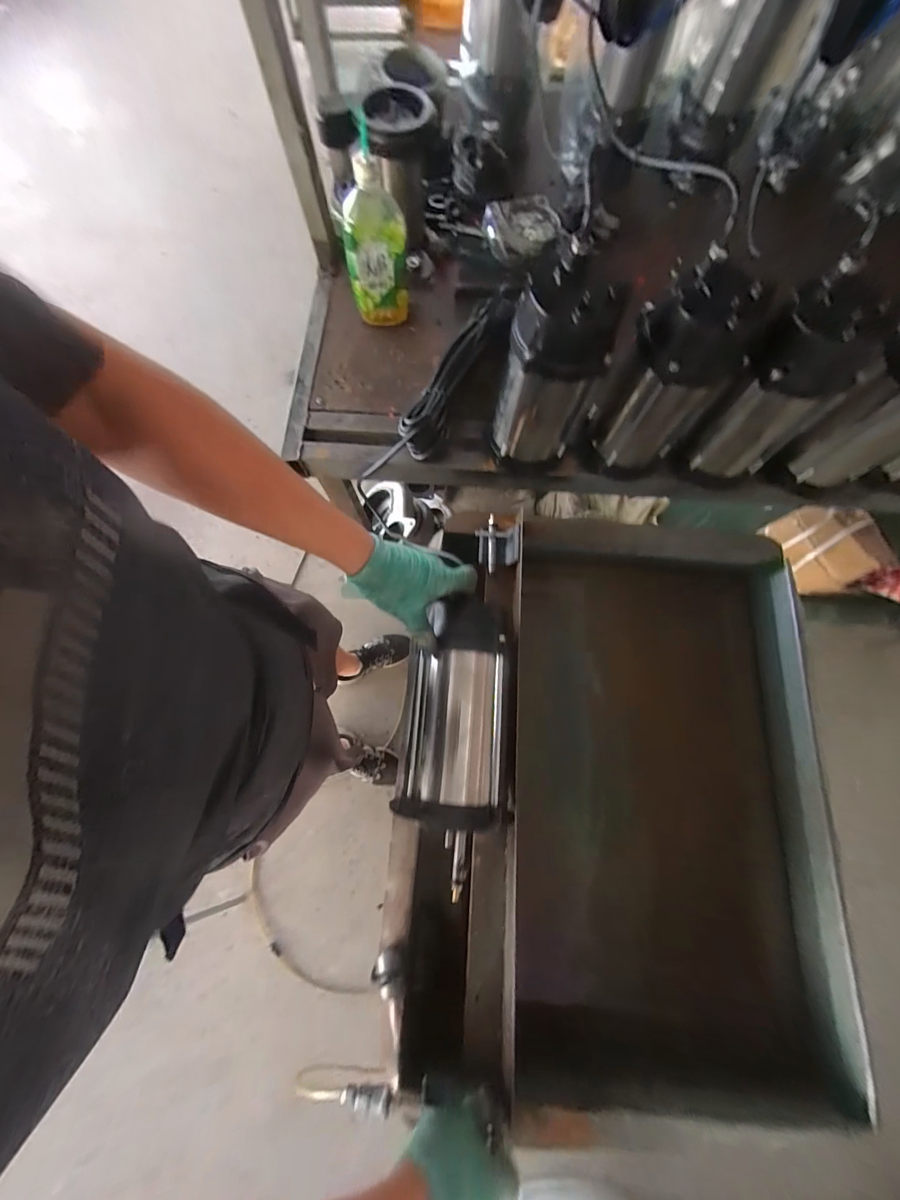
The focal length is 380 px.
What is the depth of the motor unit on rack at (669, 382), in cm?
54.8
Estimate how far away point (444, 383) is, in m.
0.650
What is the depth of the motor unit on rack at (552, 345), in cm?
54.3
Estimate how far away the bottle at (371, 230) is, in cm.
66.1
